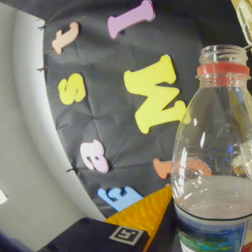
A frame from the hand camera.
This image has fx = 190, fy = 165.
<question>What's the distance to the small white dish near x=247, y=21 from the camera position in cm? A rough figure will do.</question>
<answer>42 centimetres</answer>
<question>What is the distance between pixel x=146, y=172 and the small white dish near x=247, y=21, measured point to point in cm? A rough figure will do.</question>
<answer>97 centimetres</answer>
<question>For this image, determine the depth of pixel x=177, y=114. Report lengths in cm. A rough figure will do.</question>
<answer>85 centimetres</answer>
